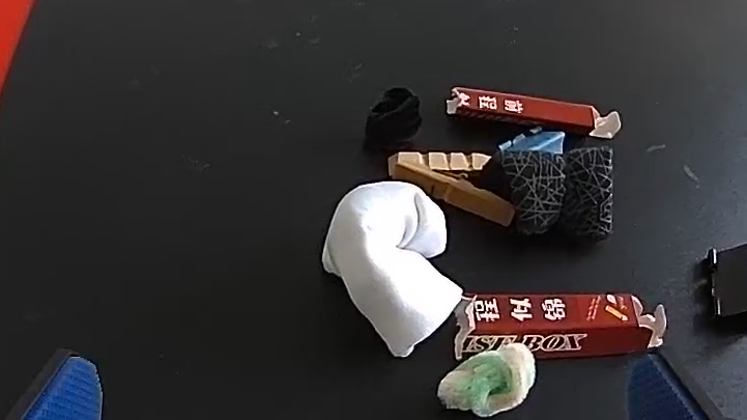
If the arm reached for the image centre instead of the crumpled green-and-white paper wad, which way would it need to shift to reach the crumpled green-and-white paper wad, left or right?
Right.

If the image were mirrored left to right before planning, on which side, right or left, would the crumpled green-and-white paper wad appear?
Left.

